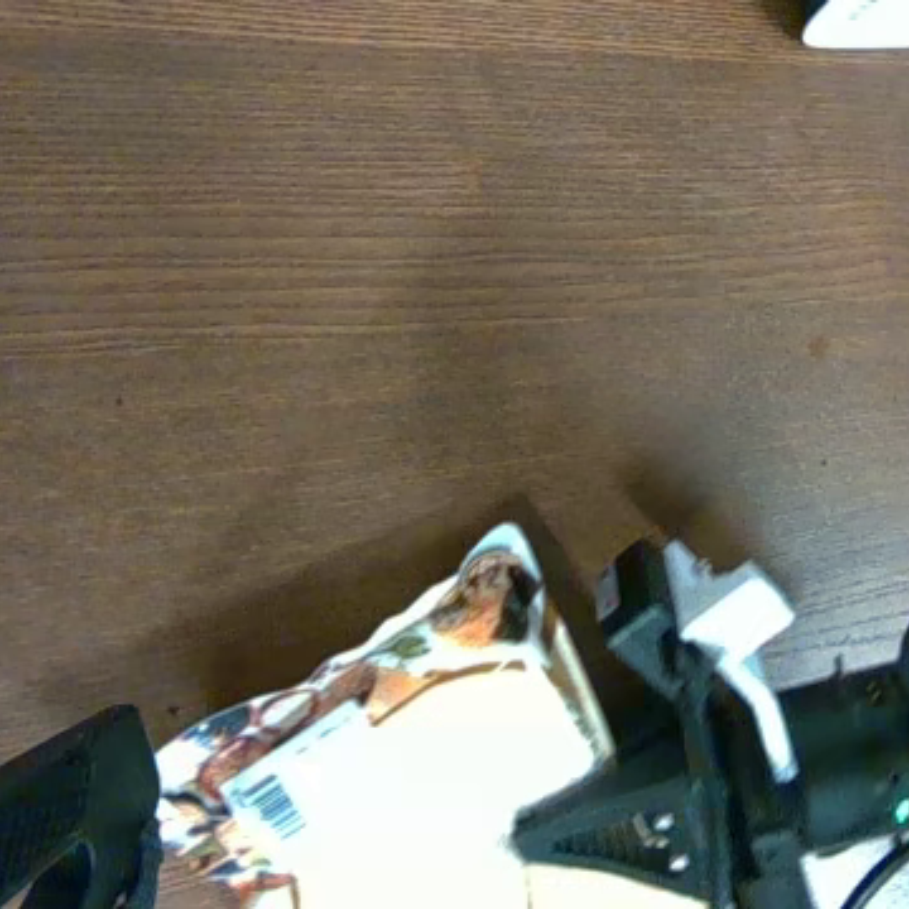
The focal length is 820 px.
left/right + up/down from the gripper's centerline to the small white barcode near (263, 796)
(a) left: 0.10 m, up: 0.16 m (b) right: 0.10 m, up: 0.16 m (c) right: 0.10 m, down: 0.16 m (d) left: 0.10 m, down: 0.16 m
d
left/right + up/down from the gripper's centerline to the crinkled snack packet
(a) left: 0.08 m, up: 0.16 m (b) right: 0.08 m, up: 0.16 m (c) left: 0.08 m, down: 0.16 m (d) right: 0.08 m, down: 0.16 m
c
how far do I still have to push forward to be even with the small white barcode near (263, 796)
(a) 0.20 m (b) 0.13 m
b
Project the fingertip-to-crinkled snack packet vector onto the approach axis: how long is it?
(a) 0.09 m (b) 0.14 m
b
